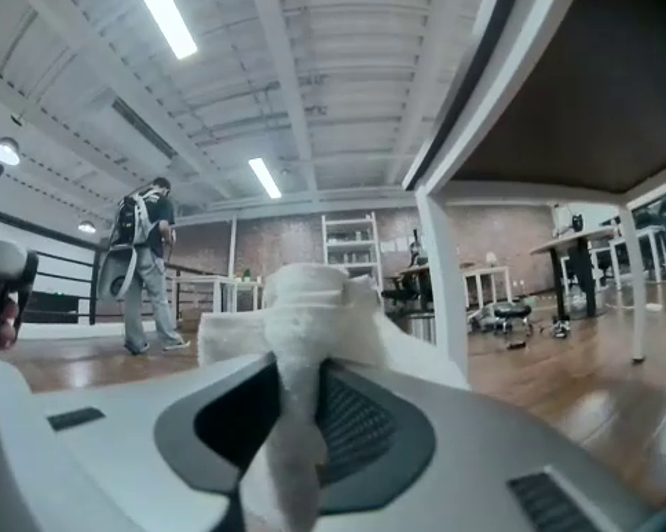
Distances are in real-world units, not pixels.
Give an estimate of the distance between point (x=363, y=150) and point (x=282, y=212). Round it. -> 2.3 m or so.
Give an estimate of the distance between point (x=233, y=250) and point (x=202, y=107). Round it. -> 3.1 m or so.
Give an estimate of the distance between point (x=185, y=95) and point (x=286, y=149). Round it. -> 1.8 m or so.
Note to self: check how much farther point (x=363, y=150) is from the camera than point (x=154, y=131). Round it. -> Just about 1.4 m.
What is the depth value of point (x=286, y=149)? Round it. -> That's 3.2 m.
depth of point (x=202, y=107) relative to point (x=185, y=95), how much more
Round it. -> Looks like 0.3 m.
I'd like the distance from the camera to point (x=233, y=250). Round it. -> I'd estimate 4.4 m.
